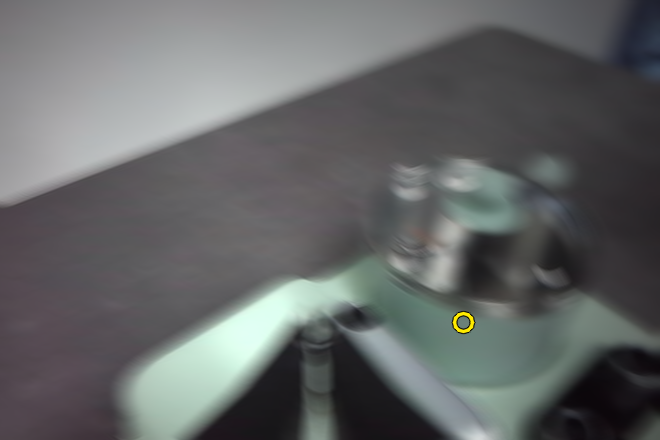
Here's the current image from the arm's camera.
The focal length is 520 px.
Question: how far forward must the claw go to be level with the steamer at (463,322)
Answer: approx. 17.5 centimeters

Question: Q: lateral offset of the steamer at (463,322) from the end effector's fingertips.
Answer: right: 9.5 centimeters

